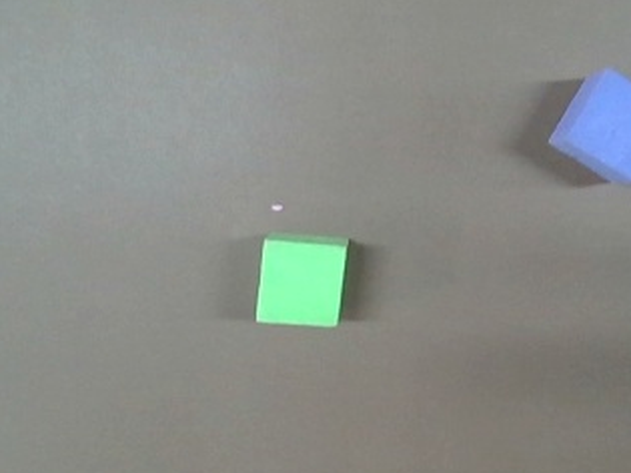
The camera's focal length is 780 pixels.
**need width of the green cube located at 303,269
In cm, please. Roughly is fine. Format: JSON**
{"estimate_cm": 6}

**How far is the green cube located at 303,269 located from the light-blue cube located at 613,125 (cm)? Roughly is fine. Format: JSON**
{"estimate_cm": 25}

